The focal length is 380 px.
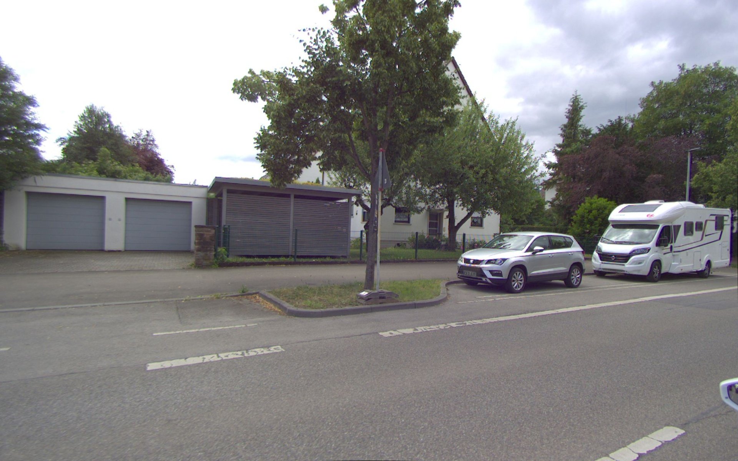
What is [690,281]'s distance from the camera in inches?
498

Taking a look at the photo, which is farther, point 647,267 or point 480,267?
point 647,267

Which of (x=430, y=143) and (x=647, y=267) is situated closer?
(x=430, y=143)

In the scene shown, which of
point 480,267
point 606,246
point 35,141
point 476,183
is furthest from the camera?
point 476,183

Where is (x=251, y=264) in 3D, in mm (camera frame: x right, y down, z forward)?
(-3714, 937, 11645)

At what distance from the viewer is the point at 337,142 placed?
983 cm

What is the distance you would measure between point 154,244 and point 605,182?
2834cm

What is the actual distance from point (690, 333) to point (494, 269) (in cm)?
437

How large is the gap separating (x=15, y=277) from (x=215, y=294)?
4.72 metres

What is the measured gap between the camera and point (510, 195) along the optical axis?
18.2 metres

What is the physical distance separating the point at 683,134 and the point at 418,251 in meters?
28.5

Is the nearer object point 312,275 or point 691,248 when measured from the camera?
point 312,275

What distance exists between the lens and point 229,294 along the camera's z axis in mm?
8164

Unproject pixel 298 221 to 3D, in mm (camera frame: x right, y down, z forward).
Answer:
(-2774, -418, 14414)

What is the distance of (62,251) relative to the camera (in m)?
12.9

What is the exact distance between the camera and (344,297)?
25.3ft

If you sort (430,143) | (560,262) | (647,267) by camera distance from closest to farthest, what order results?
(430,143) → (560,262) → (647,267)

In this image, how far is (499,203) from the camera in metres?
18.2

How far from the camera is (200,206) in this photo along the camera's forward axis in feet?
52.0

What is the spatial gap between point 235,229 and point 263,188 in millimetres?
1739

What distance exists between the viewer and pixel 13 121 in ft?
37.6

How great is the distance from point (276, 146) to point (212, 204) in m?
8.28

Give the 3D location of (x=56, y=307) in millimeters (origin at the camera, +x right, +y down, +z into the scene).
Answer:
(-5532, 1248, 6637)
